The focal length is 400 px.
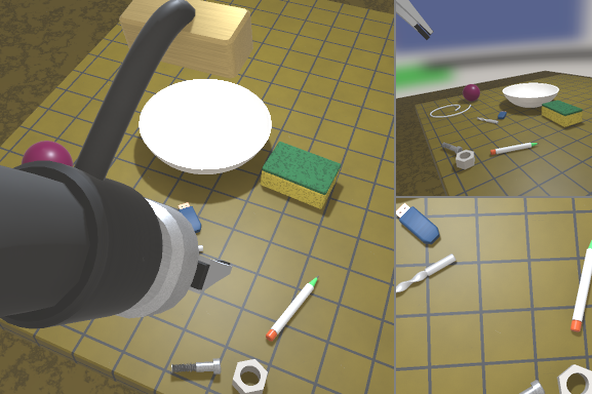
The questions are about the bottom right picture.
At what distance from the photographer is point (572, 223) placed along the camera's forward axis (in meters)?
0.408

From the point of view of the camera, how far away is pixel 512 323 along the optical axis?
388 mm

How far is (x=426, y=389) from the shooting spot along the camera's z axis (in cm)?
37.8

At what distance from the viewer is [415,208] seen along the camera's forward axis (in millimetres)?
418

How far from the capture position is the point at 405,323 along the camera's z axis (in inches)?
15.45
